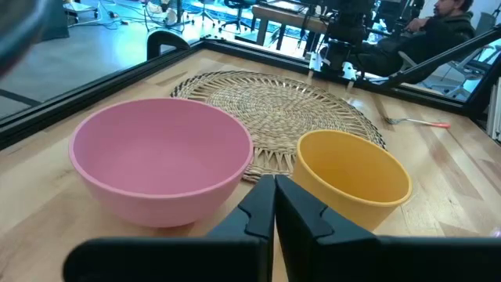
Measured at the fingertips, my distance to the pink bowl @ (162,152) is 20.7 cm.
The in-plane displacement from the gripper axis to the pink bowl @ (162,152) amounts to 11.1 cm to the left and 5.1 cm down.
